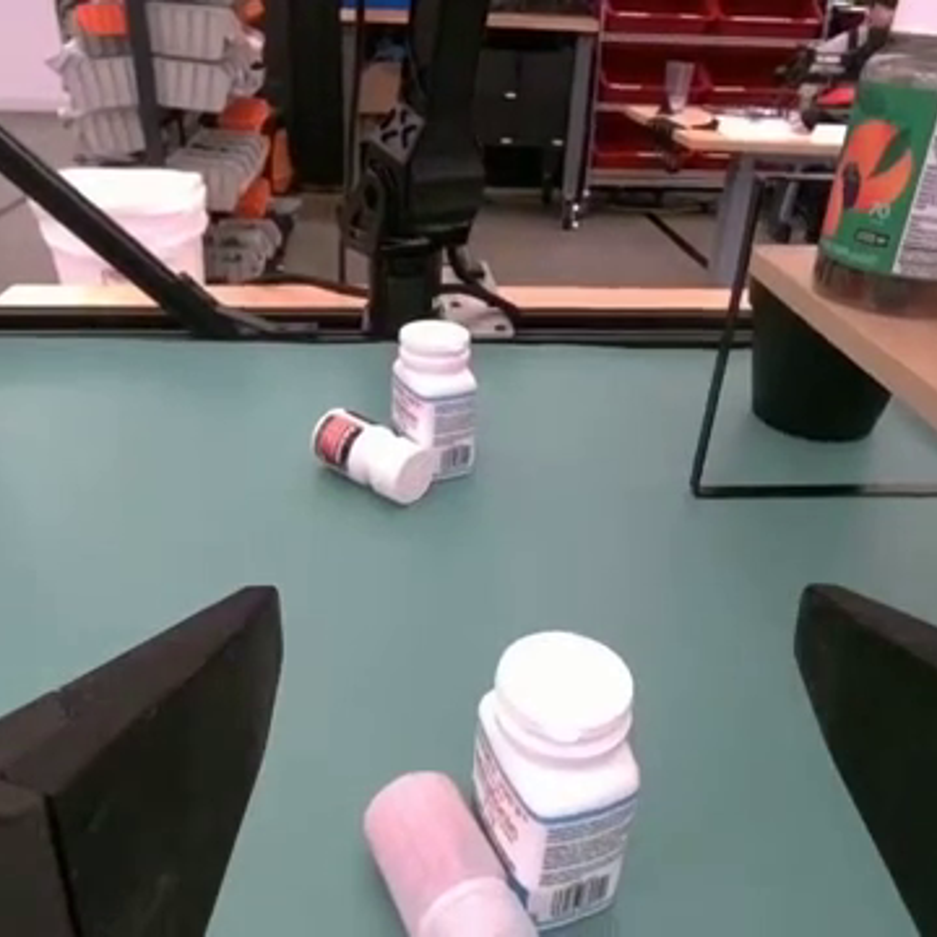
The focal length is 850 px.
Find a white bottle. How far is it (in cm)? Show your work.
Location: (433, 412)
Opposite edges: (434, 321), (434, 448)
Size in pixels = 448 - 321 = 127 px
Physical size ≈ 7.1 cm
Distance from the camera = focal length · physical size / size in pixels = 850 · 7.1 / 127 = 47.5 cm
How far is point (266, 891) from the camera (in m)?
0.268
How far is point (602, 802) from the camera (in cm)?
23.6
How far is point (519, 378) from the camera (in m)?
0.608
